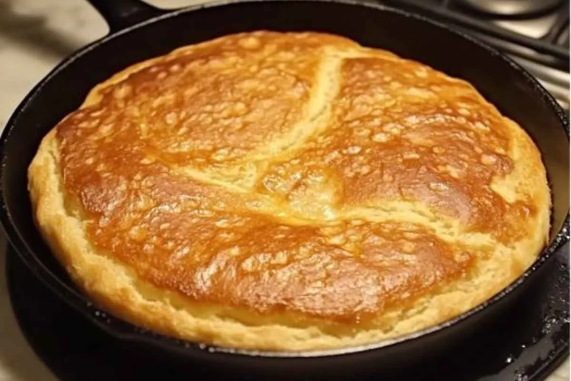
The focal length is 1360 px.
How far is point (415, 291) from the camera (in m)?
0.575
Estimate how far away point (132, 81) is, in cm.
69.8
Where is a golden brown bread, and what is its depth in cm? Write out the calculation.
Pixel: (288, 195)
Edge pixels: (32, 187), (548, 199)
Size in the image = √((548 − 32)² + (199 − 187)²) = 516 px
Actual size ≈ 23.5 cm
Depth = focal length × actual size / size in the image = 1360 × 23.5 / 516 = 61.9 cm
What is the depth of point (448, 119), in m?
0.656
